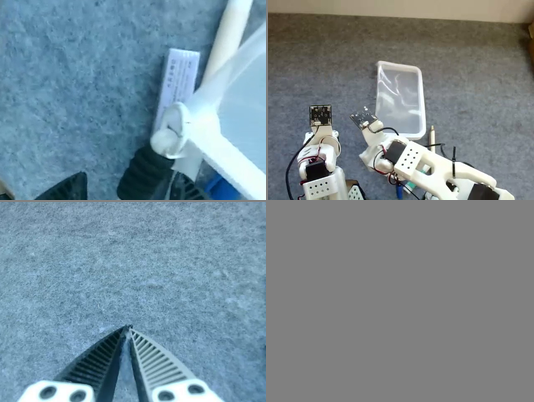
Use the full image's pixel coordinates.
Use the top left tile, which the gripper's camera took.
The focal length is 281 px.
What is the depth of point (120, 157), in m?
0.16
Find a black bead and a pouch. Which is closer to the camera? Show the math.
Black bead: at (144, 172), depth ≈ 12.8 cm
Pouch: at (255, 109), depth ≈ 14.9 cm
Depths: 12.8 < 14.9
Closer to the camera: black bead
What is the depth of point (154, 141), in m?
0.13
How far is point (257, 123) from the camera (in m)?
0.15
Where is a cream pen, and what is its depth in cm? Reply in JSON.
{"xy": [227, 22], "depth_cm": 14.4}
